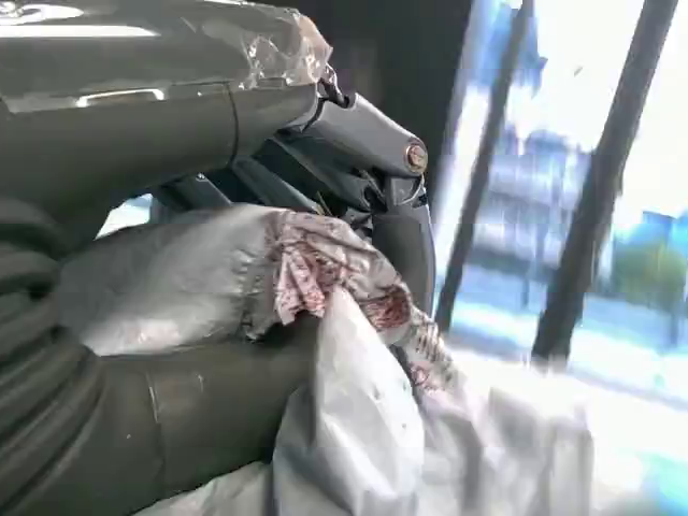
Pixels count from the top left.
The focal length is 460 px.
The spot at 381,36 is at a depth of 23.7cm.
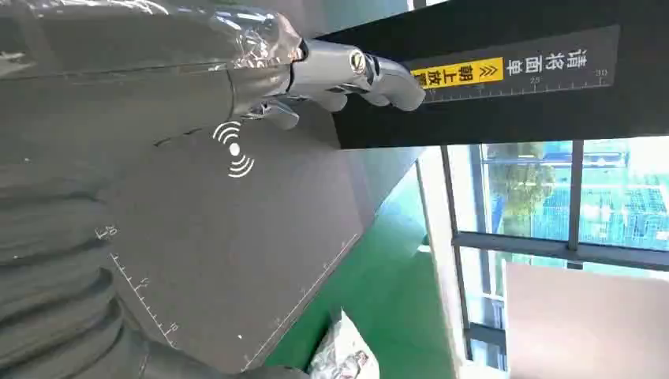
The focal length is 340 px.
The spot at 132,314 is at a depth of 24.1cm.
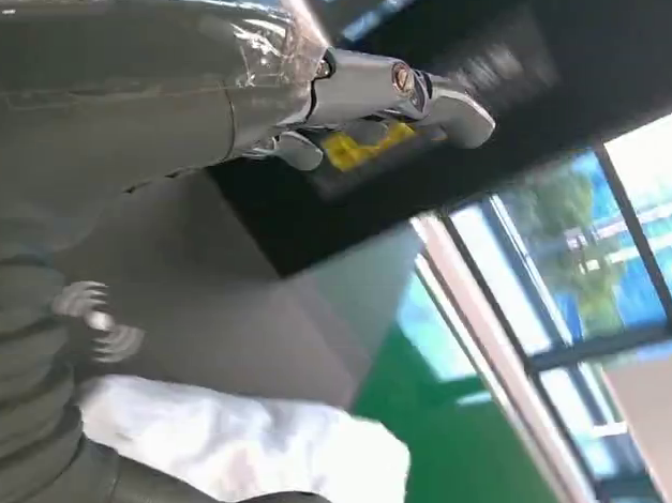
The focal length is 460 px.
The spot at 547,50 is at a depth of 27.1cm.
